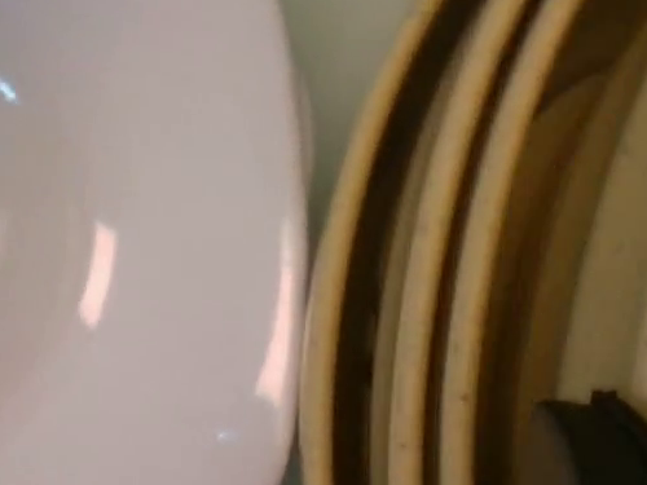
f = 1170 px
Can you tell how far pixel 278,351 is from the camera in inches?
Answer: 7.0in.
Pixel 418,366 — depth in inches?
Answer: 5.7in.
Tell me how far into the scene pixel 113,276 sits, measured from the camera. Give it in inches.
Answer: 7.5in.
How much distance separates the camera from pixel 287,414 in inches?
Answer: 6.9in.
